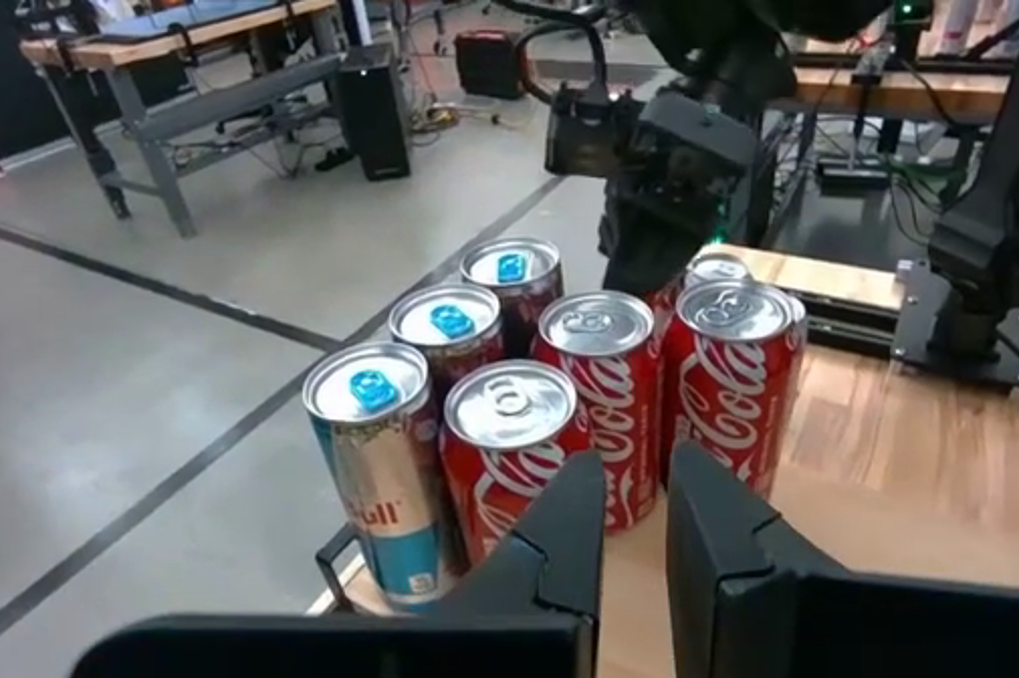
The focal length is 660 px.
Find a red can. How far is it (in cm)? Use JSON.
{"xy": [513, 430], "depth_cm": 25.7}
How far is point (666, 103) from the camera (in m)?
0.297
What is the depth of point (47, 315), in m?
2.629
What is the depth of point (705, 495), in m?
0.086
